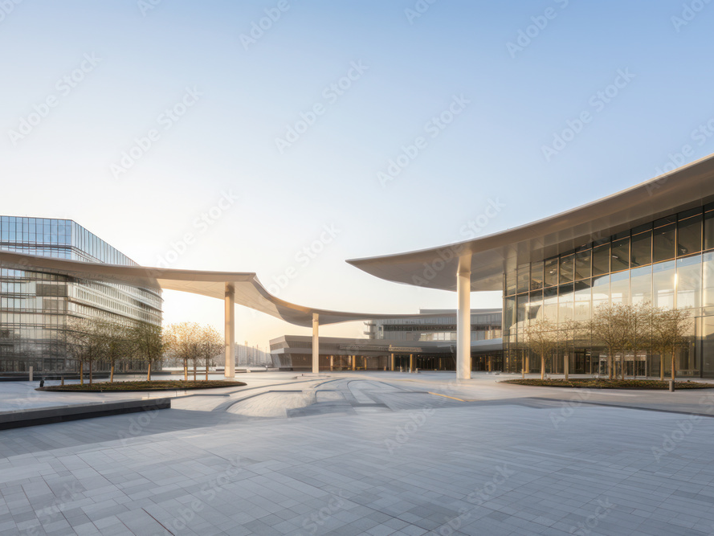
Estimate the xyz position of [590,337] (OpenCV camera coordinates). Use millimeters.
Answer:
(16038, 4794, 29725)

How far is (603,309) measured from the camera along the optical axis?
27.7 meters

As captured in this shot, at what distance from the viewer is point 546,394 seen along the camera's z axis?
20.7 m

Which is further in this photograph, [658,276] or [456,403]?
[658,276]

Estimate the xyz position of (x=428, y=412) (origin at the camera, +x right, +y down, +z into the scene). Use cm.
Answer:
(224, 451, 1365)

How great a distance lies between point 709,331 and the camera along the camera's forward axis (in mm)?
22537

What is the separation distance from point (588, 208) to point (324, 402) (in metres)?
17.3

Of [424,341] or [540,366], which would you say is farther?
[424,341]

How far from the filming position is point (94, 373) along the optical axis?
48648 mm

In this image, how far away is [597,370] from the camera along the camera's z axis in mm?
30375

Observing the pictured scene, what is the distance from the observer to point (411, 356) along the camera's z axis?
254 feet

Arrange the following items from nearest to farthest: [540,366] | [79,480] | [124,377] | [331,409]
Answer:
[79,480] → [331,409] → [540,366] → [124,377]

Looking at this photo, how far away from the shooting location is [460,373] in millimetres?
34613

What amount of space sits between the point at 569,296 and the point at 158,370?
198ft

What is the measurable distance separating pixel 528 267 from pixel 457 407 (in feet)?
83.3

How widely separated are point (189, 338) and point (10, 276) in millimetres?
29867

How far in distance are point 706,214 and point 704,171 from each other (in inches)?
219

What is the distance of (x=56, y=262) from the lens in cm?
3645

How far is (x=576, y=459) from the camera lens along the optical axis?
7025mm

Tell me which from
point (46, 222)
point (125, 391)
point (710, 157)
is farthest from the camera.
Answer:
point (46, 222)

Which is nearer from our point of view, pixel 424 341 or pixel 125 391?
pixel 125 391

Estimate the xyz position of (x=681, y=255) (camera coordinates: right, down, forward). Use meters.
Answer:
(18.40, -0.72, 24.45)

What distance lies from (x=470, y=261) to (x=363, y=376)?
17.8 meters
